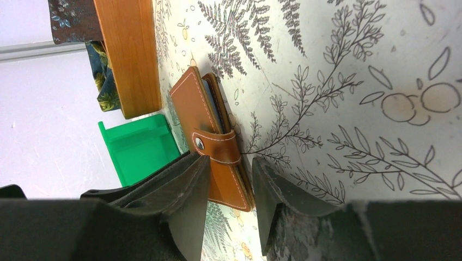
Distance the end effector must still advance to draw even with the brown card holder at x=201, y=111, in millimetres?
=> 32 mm
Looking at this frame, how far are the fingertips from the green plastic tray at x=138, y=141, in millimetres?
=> 186 mm
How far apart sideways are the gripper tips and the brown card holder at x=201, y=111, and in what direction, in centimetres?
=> Left by 2.1 cm
